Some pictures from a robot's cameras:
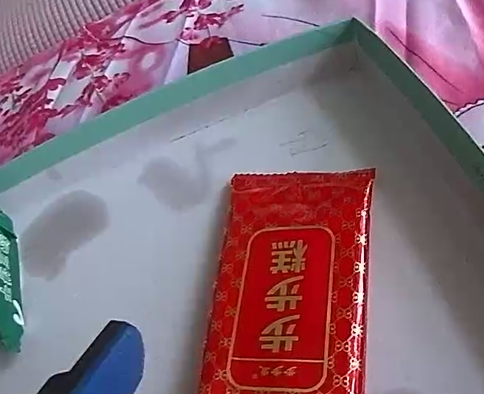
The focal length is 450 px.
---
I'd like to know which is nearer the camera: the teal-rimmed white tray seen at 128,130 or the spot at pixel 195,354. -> the spot at pixel 195,354
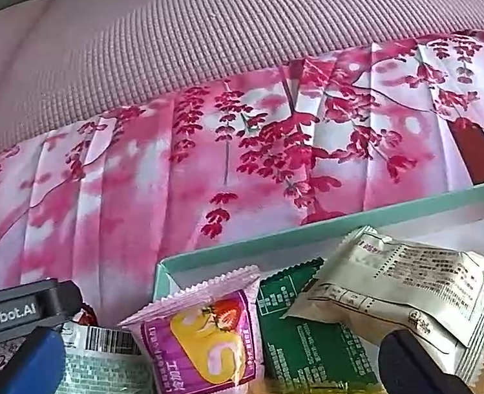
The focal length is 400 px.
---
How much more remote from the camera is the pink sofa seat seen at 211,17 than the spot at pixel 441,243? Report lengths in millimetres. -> about 185 mm
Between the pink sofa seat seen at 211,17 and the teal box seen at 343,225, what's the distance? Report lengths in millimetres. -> about 289 mm
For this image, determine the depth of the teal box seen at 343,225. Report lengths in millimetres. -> about 196 mm
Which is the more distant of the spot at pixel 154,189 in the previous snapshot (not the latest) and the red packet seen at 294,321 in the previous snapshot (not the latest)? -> the spot at pixel 154,189 in the previous snapshot (not the latest)
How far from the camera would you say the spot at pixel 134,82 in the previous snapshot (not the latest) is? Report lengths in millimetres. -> about 272 mm
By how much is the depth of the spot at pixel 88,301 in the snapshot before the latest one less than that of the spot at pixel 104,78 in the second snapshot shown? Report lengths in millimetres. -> 188 mm
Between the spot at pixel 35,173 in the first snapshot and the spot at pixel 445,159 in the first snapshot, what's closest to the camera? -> the spot at pixel 445,159 in the first snapshot
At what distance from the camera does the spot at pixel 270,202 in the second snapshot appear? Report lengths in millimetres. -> about 242 mm
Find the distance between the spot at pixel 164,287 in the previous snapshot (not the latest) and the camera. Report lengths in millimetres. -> about 178 mm
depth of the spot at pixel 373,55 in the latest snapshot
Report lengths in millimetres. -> about 313 mm
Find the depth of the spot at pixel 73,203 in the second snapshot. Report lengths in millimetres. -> about 275 mm
